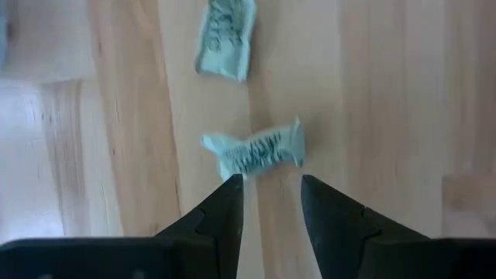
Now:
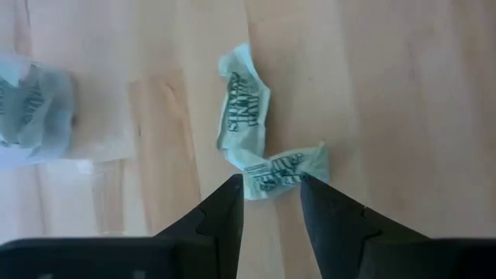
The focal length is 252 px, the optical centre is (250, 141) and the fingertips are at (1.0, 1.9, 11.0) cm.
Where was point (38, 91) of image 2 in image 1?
out of view
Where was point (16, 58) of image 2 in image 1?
out of view
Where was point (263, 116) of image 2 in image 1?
[248, 33]
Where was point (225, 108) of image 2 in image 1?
[206, 22]
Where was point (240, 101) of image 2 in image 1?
[223, 17]
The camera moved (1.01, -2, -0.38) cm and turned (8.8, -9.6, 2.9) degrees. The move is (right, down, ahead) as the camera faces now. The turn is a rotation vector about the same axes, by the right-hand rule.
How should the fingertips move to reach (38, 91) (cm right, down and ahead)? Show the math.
Same point in image 1: out of view, so can't triangulate
Depth by eye ≈ 15.8 cm
Right of the camera ≈ -13.5 cm
Down from the camera ≈ -3.2 cm
Offset = (right, down, depth) - fingertips = (-13.5, -3.2, 15.8) - (1.0, 1.9, 11.0) = (-14.5, -5.1, 4.8) cm
If I closed now, would that point be between the fingertips? no
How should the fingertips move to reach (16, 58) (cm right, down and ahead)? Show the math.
Same point in image 1: out of view, so can't triangulate
Depth by eye ≈ 14.7 cm
Right of the camera ≈ -13.8 cm
Down from the camera ≈ -4.9 cm
Offset = (right, down, depth) - fingertips = (-13.8, -4.9, 14.7) - (1.0, 1.9, 11.0) = (-14.8, -6.8, 3.7) cm
If I closed now, would that point be between the fingertips? no
